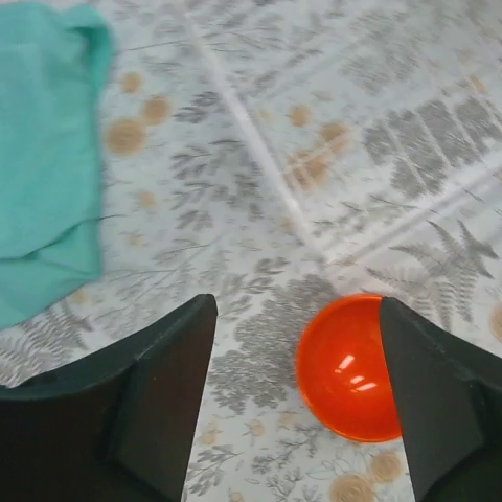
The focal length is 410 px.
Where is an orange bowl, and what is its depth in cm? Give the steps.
Pixel: (340, 365)
Opposite edges: (333, 302), (354, 440)
Apparent span = sqrt((354 - 333)**2 + (440 - 302)**2) = 140 px
Physical span ~ 10.5 cm
Depth = focal length * physical span / apparent span = 410 * 10.5 / 140 = 30.8 cm
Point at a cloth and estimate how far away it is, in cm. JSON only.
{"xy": [42, 60], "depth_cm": 36.2}
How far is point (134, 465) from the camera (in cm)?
7.9
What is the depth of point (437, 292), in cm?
37.7
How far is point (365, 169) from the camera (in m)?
0.386
